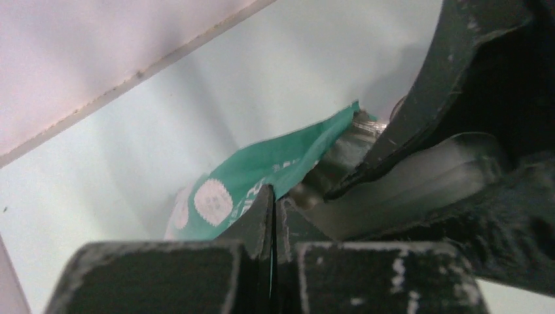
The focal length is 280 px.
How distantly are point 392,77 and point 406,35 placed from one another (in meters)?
0.087

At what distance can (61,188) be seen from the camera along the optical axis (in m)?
0.503

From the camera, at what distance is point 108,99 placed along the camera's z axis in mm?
535

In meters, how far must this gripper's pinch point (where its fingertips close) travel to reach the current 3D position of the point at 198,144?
0.380

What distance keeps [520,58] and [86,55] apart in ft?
1.809

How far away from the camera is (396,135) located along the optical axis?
0.105 meters

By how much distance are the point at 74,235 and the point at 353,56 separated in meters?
0.586

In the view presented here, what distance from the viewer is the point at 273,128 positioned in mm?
496

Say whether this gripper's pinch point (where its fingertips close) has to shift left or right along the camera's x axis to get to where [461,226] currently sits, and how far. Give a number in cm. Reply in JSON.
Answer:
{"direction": "right", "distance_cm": 5.1}

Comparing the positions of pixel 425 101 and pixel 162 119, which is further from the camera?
pixel 162 119

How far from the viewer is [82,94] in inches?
20.18

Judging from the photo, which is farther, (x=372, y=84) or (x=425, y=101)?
(x=372, y=84)

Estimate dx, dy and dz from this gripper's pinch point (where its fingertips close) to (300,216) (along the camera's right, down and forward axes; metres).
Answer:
(0.010, 0.003, -0.050)

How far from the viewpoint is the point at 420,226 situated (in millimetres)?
93

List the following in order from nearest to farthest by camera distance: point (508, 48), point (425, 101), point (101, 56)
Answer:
1. point (508, 48)
2. point (425, 101)
3. point (101, 56)

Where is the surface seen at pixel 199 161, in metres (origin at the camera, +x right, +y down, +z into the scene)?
(-0.141, 0.006, 0.494)

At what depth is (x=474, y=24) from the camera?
0.062 meters

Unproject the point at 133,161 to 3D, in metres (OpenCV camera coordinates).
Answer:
(-0.261, 0.006, 0.503)

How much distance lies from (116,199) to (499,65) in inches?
21.75

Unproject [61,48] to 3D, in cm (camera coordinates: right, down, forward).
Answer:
(-32.6, -16.4, 41.6)

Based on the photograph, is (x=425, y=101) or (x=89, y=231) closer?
(x=425, y=101)

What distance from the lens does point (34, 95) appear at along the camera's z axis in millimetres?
459

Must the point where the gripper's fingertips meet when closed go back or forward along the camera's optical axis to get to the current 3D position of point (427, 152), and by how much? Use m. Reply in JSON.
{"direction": "back", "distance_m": 0.040}

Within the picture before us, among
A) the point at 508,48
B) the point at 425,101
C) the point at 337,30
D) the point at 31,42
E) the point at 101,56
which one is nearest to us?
the point at 508,48

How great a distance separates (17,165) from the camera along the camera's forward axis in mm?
518

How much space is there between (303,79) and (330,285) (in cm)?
50.3

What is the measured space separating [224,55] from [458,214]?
52.1 centimetres
